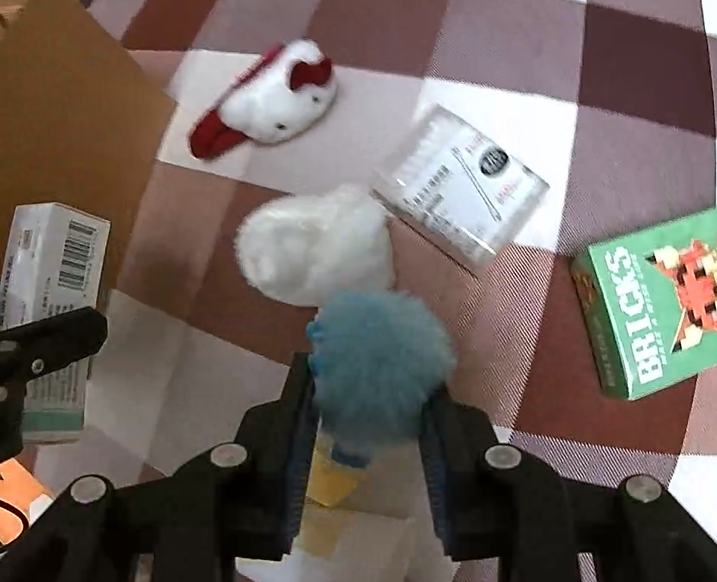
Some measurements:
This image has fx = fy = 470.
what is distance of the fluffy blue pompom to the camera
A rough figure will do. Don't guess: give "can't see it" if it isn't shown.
4 in
